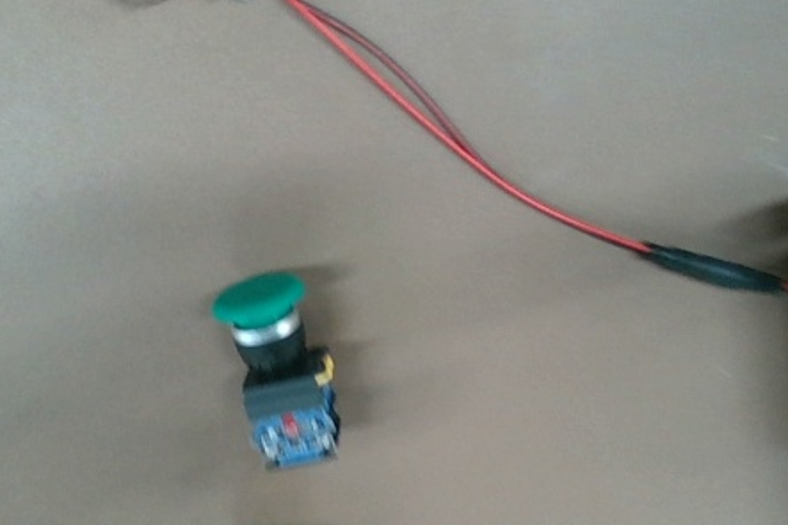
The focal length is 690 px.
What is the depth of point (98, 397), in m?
0.32
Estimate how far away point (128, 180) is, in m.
0.29
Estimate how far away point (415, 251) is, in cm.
29.2
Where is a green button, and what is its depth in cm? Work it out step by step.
Position in the image: (262, 299)
Opposite edges: (216, 316), (305, 286)
Apparent span = √((305 - 216)² + (316 - 286)²) = 94 px
Physical span ≈ 3.7 cm
Depth = focal length × physical span / apparent span = 690 × 3.7 / 94 = 27.2 cm
